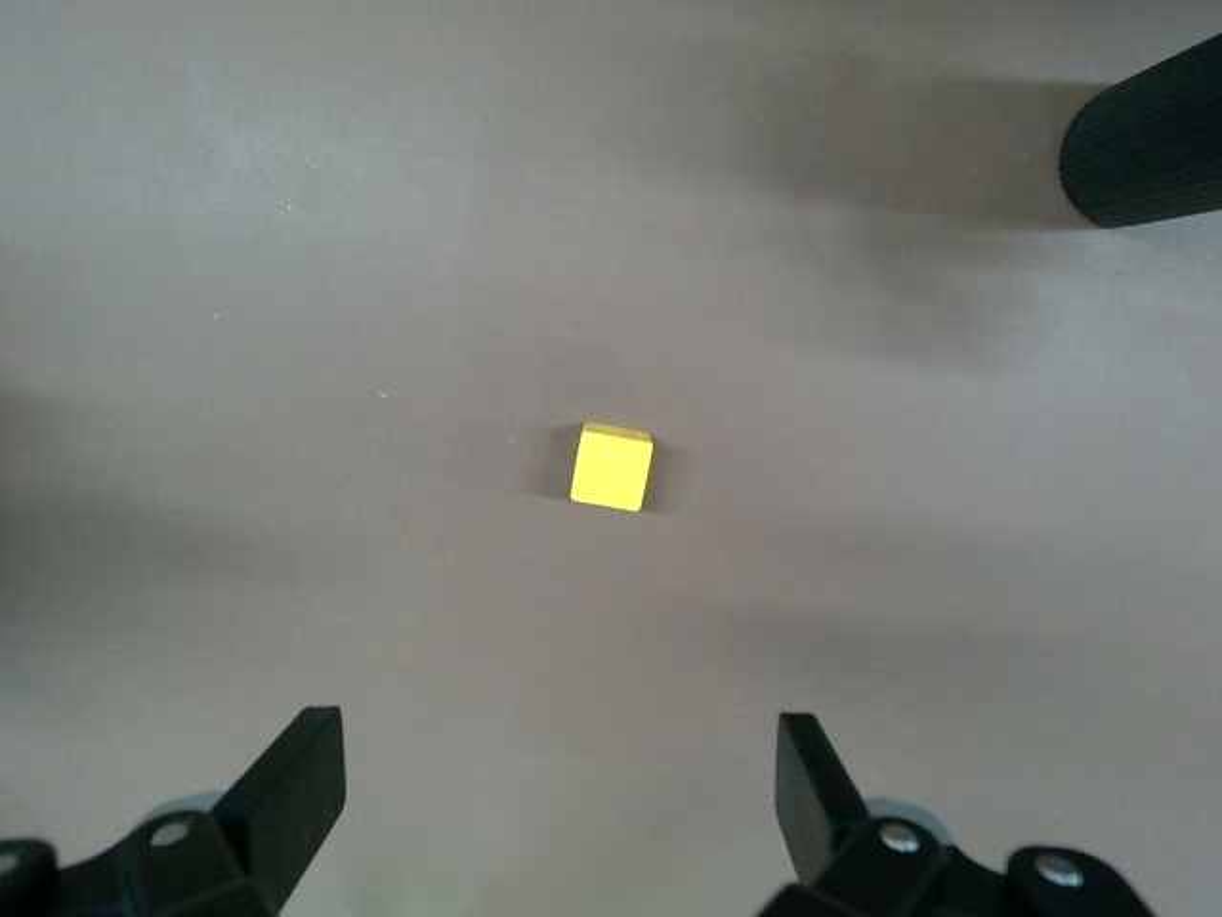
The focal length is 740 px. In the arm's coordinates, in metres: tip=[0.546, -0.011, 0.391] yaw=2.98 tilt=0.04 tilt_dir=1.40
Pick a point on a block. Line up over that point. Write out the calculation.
Block: pixel (611, 469)
Where the gripper would land: (595, 469)
Gap right in the image: about 0.011 m
Gap up in the image: about 0.001 m
Image right, in the arm's axes = (cos(yaw), sin(yaw)) = (cos(2.98), sin(2.98)) = (-0.987, 0.161)
Image up, in the arm's axes = (-sin(yaw), cos(yaw)) = (-0.161, -0.987)
Move = gap right * image right + gap up * image up = 0.011 * (-0.987, 0.161) + 0.001 * (-0.161, -0.987) = (-0.011, 0.001) m
Goal = tip + move = (0.546, -0.011) + (-0.011, 0.001) = (0.535, -0.010) m
Length of the move = sqrt((-0.011)^2 + 0.001^2) = 0.011 m
Lined up already (within 0.02 m)? 0.011 < 0.02, so yes
